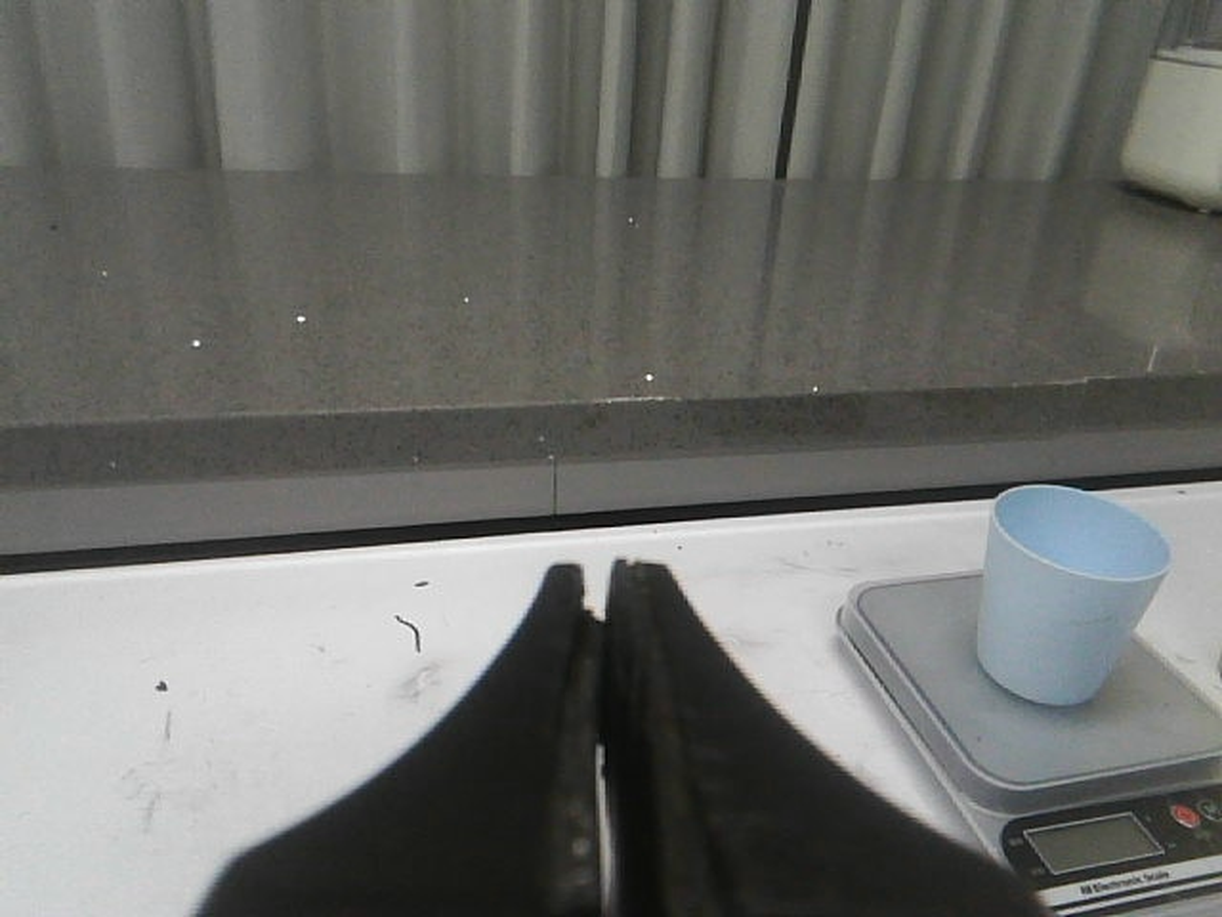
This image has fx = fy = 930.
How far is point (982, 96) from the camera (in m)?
1.222
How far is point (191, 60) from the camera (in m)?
1.076
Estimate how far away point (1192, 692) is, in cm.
46.1
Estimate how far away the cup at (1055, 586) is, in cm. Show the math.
Actual span ≈ 10.2 cm
Edges: (1006, 686), (1100, 497)
Apparent span = √((1100 - 1006)² + (686 - 497)²) = 211 px
Depth = focal length · actual span / apparent span = 930 · 10.2 / 211 = 45.0 cm
